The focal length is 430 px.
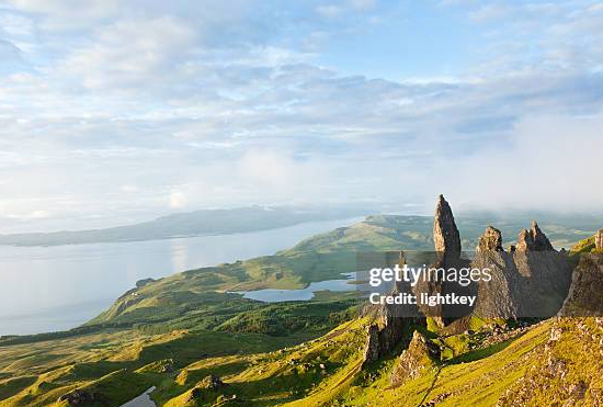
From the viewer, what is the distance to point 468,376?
78371 mm

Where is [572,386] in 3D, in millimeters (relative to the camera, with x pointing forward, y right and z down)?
(41898, 26208, 17601)

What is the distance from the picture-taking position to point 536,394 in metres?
45.5

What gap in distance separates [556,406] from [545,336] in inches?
1636

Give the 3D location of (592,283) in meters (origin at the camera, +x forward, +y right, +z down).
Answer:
(43.51, 29.09, 7.96)

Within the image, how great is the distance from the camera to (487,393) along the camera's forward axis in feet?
209

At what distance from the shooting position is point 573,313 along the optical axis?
149ft

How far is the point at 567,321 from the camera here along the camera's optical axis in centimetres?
4629

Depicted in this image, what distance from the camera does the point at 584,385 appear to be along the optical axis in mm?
40878

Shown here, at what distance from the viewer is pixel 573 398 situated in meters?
41.3

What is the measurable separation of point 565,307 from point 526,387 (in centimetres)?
960

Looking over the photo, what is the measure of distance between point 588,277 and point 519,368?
3013cm

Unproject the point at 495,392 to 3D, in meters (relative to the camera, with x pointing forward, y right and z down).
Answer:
(62.77, 28.10, 27.21)

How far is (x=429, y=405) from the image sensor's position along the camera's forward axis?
73124 millimetres

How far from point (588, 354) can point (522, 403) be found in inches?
346

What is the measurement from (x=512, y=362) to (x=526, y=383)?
28776 mm

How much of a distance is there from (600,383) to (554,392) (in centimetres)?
536

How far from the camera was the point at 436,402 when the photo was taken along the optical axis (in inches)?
2882
